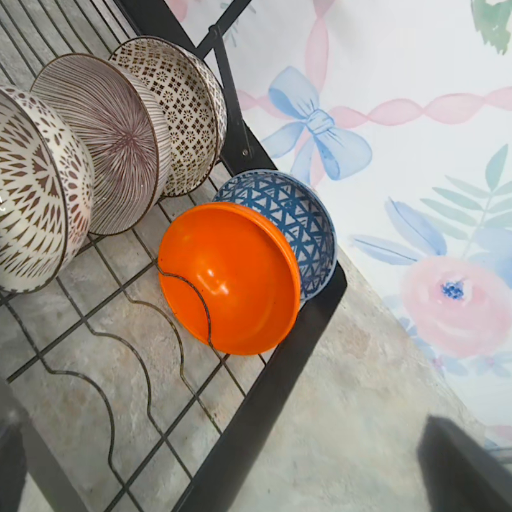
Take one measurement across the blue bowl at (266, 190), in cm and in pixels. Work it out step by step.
Actual size ≈ 10.7 cm
Edges: (243, 172), (333, 273)
Size in the image = √((333 − 243)² + (273 − 172)²) = 135 px
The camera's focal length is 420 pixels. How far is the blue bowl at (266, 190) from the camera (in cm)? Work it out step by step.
Depth = focal length × actual size ÷ size in the image = 420 × 10.7 ÷ 135 = 33.3 cm
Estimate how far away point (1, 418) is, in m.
0.211
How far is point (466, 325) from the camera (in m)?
0.522
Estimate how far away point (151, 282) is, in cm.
33.4
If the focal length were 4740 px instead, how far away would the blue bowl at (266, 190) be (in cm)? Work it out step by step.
Depth = focal length × actual size ÷ size in the image = 4740 × 10.7 ÷ 135 = 375.7 cm
